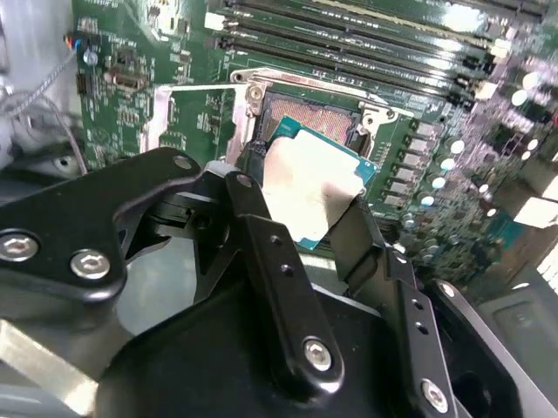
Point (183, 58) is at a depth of 20.0 centimeters.
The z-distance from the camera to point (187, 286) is 22.4 centimeters.
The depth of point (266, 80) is 20.0 centimeters.
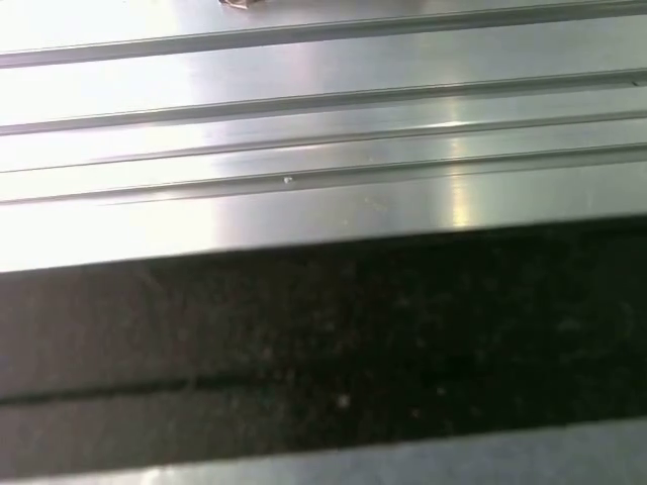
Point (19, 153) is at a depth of 20.7 centimeters.
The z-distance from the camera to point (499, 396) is 17.0 centimeters.
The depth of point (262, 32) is 21.0 centimeters.
